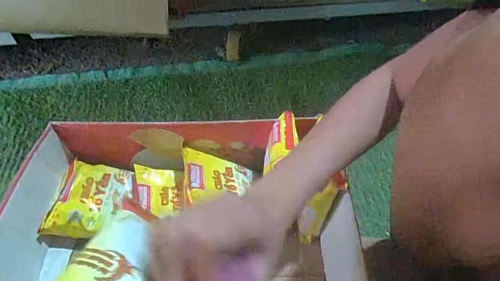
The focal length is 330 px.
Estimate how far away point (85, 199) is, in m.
0.436
